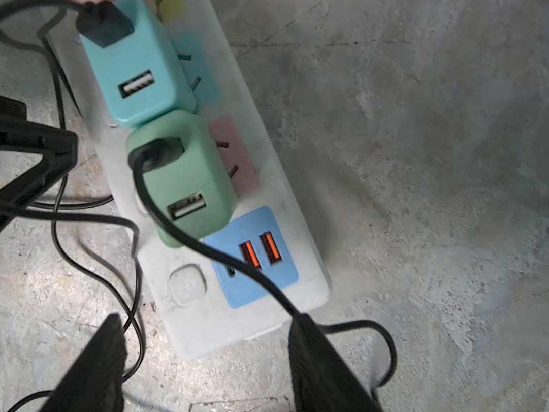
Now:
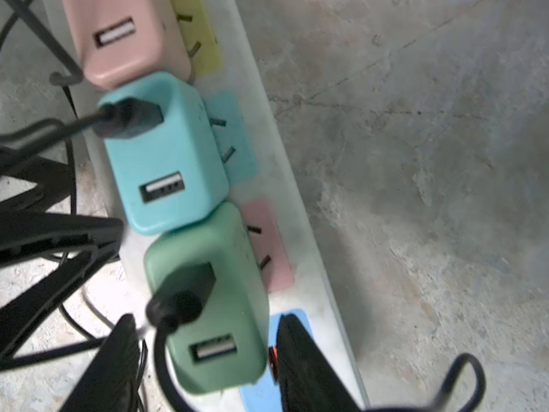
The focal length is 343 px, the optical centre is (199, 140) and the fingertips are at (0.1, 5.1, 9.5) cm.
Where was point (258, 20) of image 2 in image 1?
out of view
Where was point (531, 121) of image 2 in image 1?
[446, 39]
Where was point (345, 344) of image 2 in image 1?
[308, 232]
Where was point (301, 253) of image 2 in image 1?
[263, 159]
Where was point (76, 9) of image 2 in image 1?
out of view
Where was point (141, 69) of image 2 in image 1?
out of view
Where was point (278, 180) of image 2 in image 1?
[239, 99]
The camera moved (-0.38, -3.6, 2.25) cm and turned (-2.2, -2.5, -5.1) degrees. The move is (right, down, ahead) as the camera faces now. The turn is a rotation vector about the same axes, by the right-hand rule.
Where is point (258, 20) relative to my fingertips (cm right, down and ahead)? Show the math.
In image 1: out of view, so can't triangulate
Depth by eye ≈ 16.6 cm
Right of the camera ≈ 2.9 cm
Down from the camera ≈ -5.4 cm
From the fingertips = (right, down, depth) - fingertips = (2.9, -5.4, 16.6) - (0.1, 5.1, 9.5) = (2.8, -10.5, 7.1) cm
Between the fingers? no
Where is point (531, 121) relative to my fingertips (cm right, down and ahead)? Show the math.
In image 1: (446, 39)
Lens distortion: small, but non-square pixels can throw off triangulation
Depth by eye ≈ 14.9 cm
Right of the camera = (x - centre x) * depth / focal length = (531 - 199) * 14.9 / 343 = 14.4 cm
Down from the camera = (y - centre y) * depth / focal length = (121 - 140) * 14.9 / 343 = -0.8 cm
From the fingertips = (right, down, depth) - fingertips = (14.4, -0.8, 14.9) - (0.1, 5.1, 9.5) = (14.3, -5.9, 5.4) cm
Between the fingers? no
